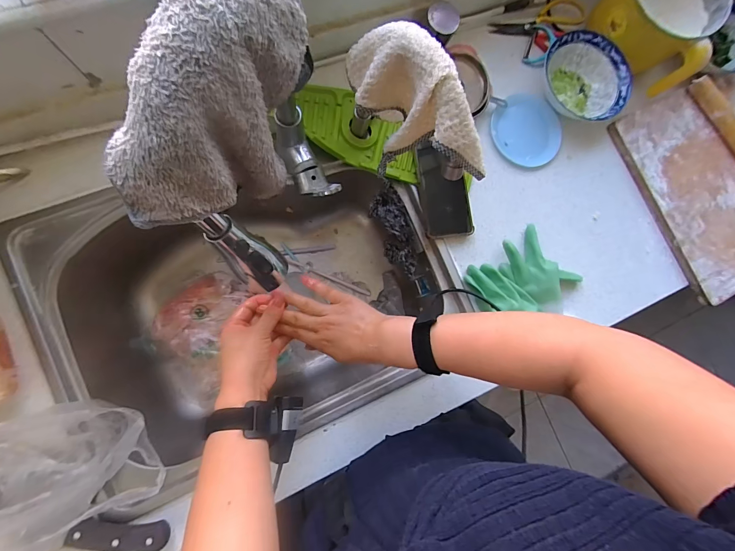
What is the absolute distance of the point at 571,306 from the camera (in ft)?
1.881

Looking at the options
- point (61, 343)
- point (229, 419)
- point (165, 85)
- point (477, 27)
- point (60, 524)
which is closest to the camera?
point (165, 85)

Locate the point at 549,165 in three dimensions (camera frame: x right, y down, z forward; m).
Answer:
(0.311, -0.189, 0.587)

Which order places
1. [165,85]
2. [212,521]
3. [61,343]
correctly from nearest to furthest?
[165,85] → [212,521] → [61,343]

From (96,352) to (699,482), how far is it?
70.7 cm

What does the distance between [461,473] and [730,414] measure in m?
0.156

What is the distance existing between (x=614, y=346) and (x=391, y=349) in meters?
0.201

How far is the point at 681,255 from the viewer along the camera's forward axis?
1.981ft

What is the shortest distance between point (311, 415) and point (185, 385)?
0.300m

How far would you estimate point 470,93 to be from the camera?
563 millimetres

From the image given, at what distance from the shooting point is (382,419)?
50.7 centimetres

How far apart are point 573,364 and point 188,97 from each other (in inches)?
12.54

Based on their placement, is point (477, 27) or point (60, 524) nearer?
point (60, 524)

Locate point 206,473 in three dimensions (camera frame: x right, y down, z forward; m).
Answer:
(-0.145, 0.178, 0.309)

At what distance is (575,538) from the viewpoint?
17.1 centimetres

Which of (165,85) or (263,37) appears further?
(263,37)

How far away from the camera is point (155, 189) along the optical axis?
20.5 cm

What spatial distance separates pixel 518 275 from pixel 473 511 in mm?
399

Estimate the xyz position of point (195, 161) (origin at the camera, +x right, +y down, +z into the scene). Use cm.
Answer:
(-10.4, -6.9, 20.7)

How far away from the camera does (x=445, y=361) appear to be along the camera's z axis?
344mm

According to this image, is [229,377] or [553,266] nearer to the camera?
[229,377]

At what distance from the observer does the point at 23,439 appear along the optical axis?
1.383 ft

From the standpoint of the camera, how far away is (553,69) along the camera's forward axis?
1.890 feet
